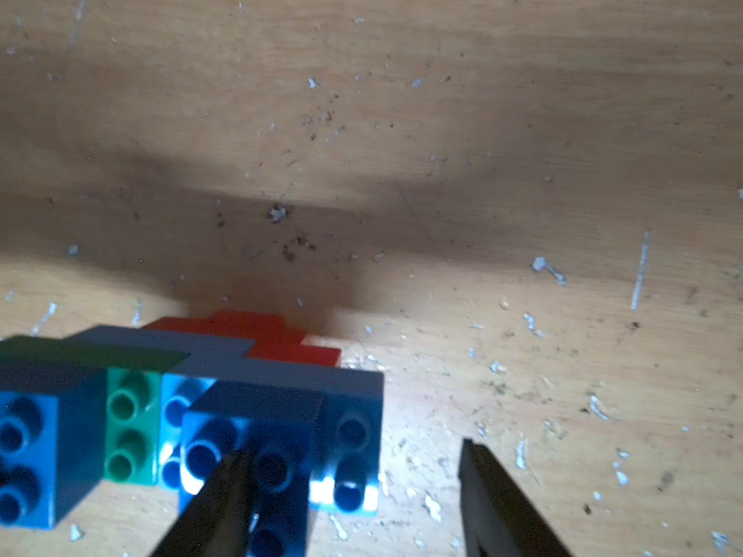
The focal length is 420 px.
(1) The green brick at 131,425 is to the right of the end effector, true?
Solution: No.
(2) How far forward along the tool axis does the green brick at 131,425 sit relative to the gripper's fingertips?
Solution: Approx. 0.016 meters.
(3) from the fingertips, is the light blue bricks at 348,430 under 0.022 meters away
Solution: Yes.
